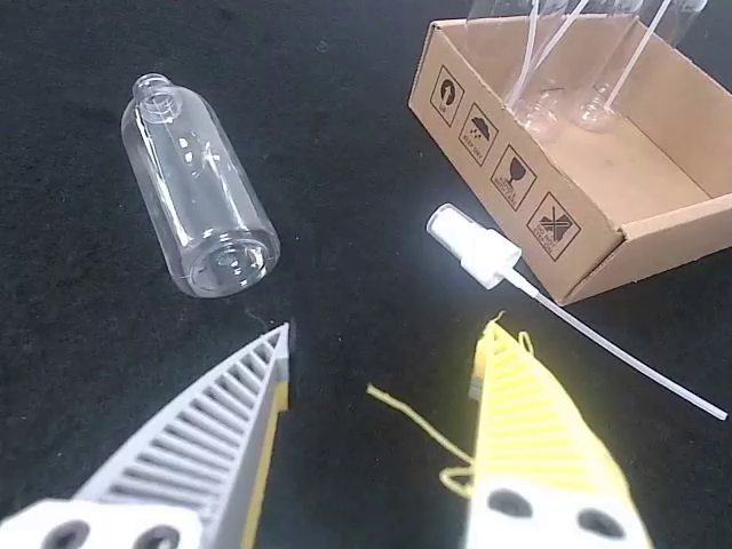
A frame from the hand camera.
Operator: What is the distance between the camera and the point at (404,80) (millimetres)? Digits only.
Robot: 336
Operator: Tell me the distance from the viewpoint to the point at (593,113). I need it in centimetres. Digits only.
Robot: 33.5
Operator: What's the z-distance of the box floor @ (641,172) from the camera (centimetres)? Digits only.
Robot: 31.4
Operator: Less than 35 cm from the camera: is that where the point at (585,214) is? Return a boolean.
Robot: True
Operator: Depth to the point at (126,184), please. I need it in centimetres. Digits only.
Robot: 24.4
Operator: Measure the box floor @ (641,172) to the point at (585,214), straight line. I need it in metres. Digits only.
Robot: 0.134
